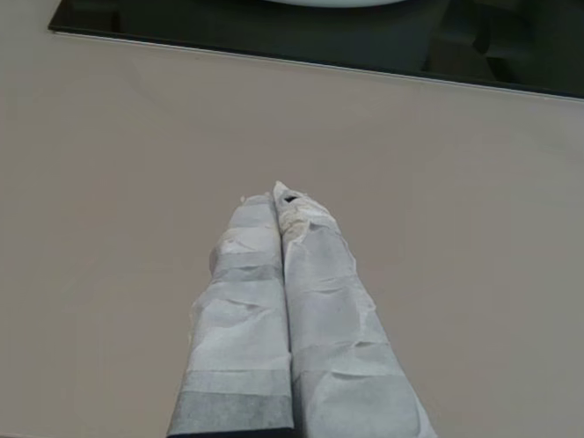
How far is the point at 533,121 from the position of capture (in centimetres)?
37.8

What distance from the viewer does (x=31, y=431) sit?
0.695 ft

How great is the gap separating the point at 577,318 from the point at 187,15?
306 mm

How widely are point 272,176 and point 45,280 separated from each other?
0.132 meters

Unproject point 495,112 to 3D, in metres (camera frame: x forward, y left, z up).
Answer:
(0.379, -0.129, 0.068)

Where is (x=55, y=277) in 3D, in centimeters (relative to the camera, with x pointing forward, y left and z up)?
(25.6, 11.1, -2.7)

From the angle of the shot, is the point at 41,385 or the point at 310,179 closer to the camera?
the point at 41,385

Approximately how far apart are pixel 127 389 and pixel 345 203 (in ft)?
0.494

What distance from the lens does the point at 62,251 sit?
0.870 ft

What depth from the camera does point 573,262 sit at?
0.311 metres

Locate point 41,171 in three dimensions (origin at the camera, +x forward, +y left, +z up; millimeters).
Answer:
(294, 135, 26)

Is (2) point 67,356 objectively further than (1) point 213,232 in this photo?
No

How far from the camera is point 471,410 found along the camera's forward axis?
24.9 cm

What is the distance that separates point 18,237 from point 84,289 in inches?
1.85

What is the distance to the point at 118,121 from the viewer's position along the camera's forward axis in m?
0.325

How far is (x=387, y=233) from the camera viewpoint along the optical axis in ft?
0.996

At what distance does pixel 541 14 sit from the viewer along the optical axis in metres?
0.459

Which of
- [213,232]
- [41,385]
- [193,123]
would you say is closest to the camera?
[41,385]

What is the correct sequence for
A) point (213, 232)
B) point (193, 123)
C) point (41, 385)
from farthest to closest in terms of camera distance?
point (193, 123), point (213, 232), point (41, 385)

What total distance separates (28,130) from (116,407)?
17.3 cm

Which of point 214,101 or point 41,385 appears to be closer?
point 41,385

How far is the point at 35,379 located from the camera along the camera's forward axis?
22.4 cm

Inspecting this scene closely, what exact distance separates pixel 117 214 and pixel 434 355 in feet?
0.553
